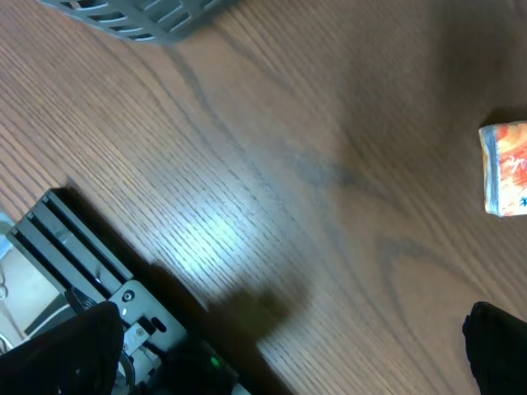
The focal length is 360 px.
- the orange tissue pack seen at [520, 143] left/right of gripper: right
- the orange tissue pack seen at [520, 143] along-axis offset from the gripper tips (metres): 0.192
